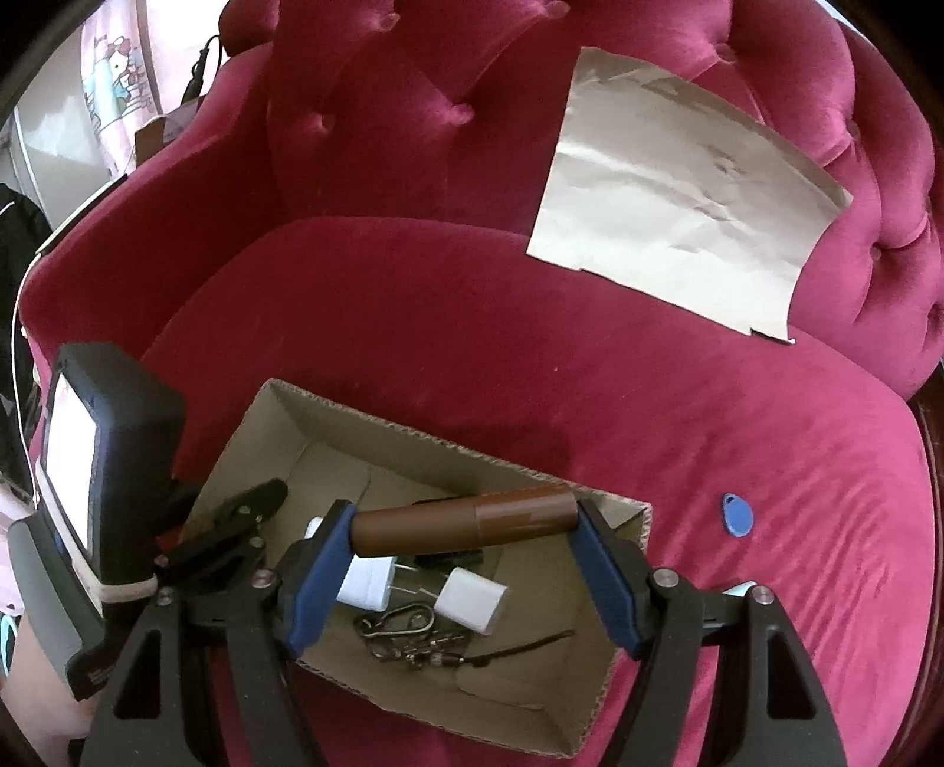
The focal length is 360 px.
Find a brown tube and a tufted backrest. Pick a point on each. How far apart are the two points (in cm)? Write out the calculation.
Brown tube: at (519, 515), depth ≈ 10.7 cm
Tufted backrest: at (405, 107), depth ≈ 30.3 cm
Offset in the image plane ≈ 38.4 cm
Depth offset = 30.3 − 10.7 = 19.6 cm
Distance = √(offset in the image plane² + depth offset²) = √(38.4² + 19.6²) = 43.1 cm
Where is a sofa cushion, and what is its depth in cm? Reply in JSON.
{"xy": [428, 325], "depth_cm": 29.2}
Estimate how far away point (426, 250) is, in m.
0.35
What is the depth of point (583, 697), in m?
0.11
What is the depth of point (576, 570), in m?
0.19
